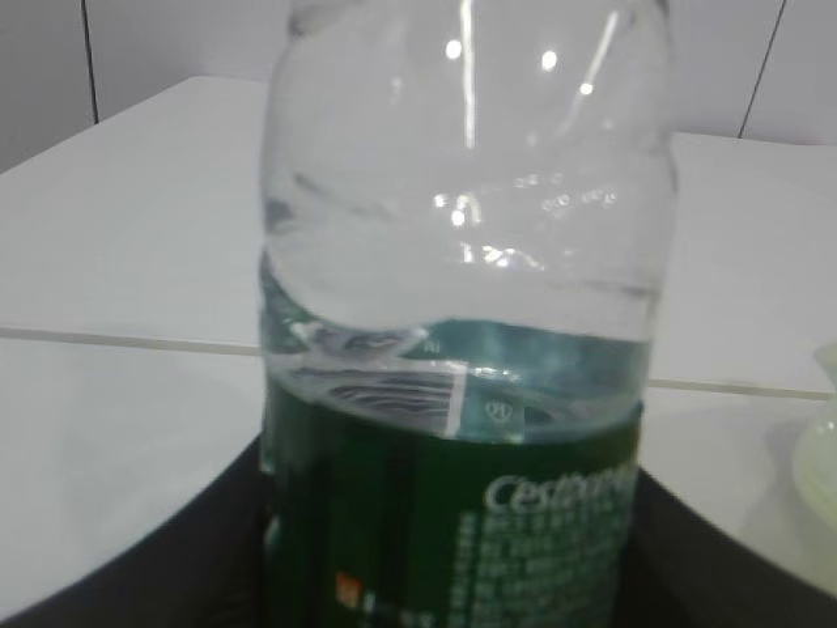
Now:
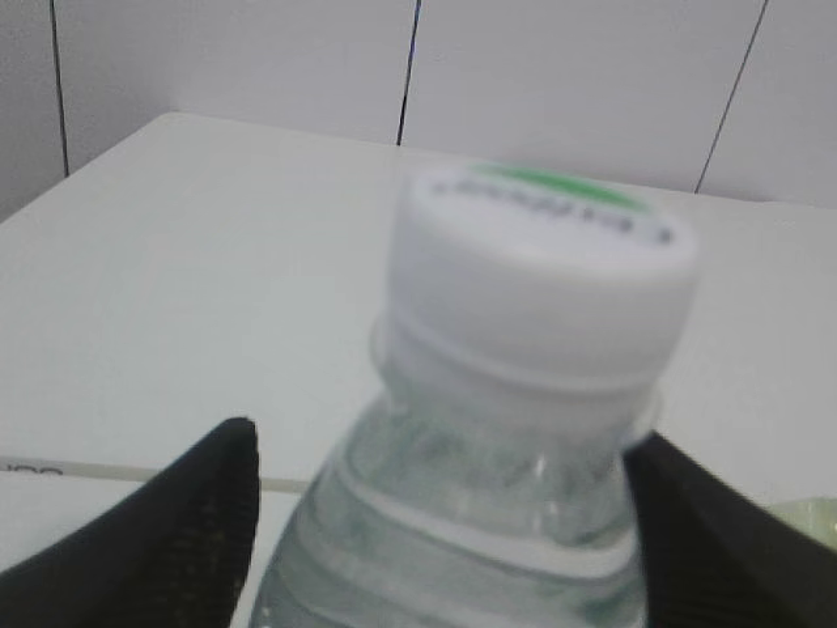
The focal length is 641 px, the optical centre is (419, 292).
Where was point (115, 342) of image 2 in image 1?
[152, 246]
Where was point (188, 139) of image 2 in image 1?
[216, 95]
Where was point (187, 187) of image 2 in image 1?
[217, 131]
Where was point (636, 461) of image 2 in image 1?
on the gripper
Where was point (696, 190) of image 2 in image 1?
[739, 135]
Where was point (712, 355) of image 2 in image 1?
[774, 264]
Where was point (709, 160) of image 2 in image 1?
[750, 103]
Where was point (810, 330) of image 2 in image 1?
out of view
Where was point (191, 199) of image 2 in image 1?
[221, 139]
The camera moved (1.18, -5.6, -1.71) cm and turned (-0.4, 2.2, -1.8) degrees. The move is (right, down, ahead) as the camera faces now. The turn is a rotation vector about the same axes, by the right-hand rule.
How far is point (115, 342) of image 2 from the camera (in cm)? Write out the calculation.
In image 1: (152, 246)
Lens distortion: small
With the camera's turn undone = (152, 246) rotated by (0.4, -2.2, 1.8) degrees = (124, 232)
Disparity in y = 232 − 342 = -110 px
Pixels from centre = 232 − 292 = -60 px
Depth = (focal length × move down − pixels from centre × move ahead) ÷ disparity = (641 × (-5.6) − (-60) × (-1.71)) ÷ (-110) = (-3589.6 − 102.6) ÷ (-110) = -3692.2 ÷ (-110) = 33.6 cm
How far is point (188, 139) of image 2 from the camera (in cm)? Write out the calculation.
In image 1: (216, 95)
Lens distortion: small
With the camera's turn undone = (216, 95) rotated by (0.4, -2.2, 1.8) degrees = (195, 81)
Disparity in y = 81 − 139 = -58 px
Pixels from centre = 81 − 292 = -211 px
Depth = (focal length × move down − pixels from centre × move ahead) ÷ disparity = (641 × (-5.6) − (-211) × (-1.71)) ÷ (-58) = (-3589.6 − 360.81) ÷ (-58) = -3950.41 ÷ (-58) = 68.1 cm
